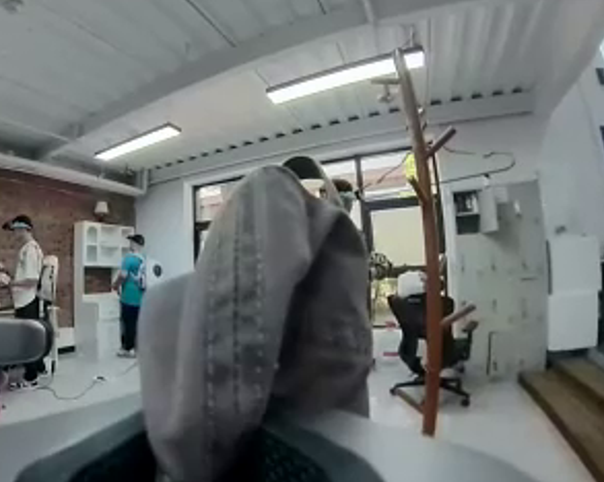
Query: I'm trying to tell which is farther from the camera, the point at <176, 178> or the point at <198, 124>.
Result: point at <176, 178>
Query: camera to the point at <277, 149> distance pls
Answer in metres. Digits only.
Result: 4.05
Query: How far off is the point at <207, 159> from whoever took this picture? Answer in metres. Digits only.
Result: 4.30
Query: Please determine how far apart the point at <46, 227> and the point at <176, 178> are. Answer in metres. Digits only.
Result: 2.09
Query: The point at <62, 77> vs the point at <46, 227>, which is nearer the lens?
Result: point at <62, 77>
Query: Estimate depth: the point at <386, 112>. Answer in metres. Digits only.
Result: 3.64
